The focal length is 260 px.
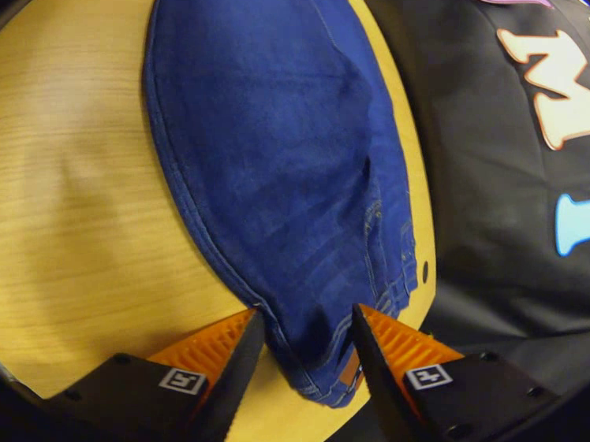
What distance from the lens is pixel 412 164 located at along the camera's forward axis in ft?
1.487

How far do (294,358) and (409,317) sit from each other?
32.6 centimetres

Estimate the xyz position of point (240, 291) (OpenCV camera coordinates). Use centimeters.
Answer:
(-3.0, 4.5, 13.2)

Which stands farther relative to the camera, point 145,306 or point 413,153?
point 413,153

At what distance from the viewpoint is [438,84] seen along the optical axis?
45.5cm

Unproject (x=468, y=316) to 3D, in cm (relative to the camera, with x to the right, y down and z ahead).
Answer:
(54.3, 35.9, 60.5)

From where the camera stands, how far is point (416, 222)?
0.434 metres

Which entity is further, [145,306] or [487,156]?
[487,156]

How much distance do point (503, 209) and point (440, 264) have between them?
0.259 metres

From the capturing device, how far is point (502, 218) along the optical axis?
45.7 cm

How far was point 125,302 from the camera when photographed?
0.087m

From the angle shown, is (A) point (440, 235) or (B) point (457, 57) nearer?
(B) point (457, 57)

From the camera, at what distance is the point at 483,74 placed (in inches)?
14.14

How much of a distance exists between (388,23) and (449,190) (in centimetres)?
56.3

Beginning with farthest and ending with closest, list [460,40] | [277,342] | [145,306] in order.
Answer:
1. [460,40]
2. [277,342]
3. [145,306]

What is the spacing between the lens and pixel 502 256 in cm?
48.5

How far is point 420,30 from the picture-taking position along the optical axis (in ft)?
1.338

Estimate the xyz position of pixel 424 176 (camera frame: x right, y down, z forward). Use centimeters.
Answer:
(31.2, -11.6, 54.0)

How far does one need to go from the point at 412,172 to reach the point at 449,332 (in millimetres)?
647

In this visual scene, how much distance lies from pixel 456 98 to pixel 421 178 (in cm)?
24.8

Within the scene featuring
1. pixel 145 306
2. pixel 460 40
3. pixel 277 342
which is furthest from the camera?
pixel 460 40

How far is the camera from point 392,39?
1.557ft

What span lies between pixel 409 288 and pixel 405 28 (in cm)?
72.0
